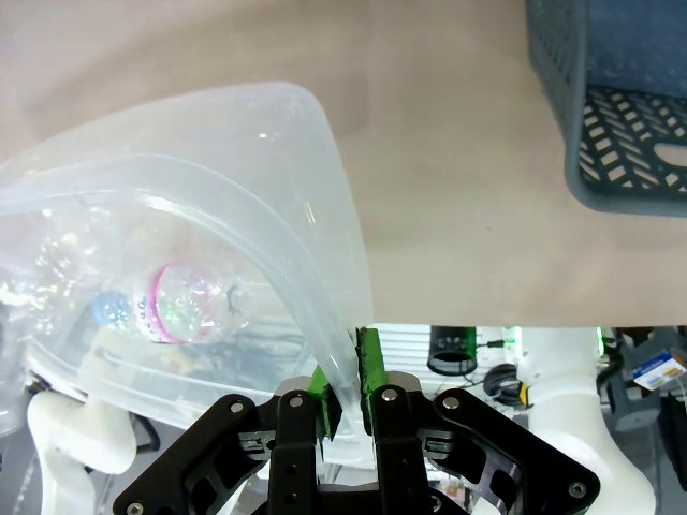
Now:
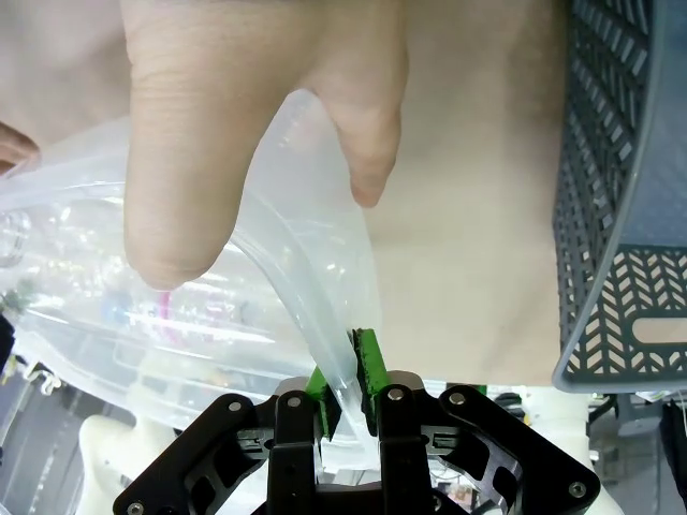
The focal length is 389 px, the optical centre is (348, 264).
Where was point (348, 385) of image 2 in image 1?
moved
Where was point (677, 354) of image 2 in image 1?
out of view
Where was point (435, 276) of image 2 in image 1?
[402, 150]
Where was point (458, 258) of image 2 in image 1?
[427, 120]
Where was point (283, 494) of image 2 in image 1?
on the gripper
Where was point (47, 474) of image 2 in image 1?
[28, 490]
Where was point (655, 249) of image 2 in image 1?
[654, 96]
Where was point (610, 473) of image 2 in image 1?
hidden
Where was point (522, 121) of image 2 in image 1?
out of view
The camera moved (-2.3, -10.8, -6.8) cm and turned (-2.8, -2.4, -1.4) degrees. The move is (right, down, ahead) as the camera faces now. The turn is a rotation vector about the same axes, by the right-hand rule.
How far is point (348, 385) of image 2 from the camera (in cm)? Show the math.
Match in image 1: it moved, so can't triangulate
Depth by eye: about 13.6 cm
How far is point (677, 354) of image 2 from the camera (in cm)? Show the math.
Match in image 1: out of view, so can't triangulate
Depth by eye: about 19.2 cm
